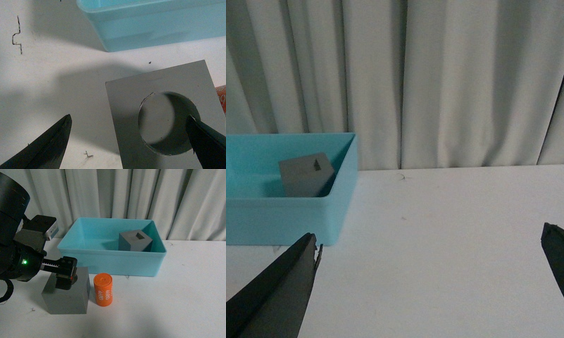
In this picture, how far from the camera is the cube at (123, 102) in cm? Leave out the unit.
11.9
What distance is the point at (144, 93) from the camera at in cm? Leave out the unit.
11.9
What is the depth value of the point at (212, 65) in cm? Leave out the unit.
19.9
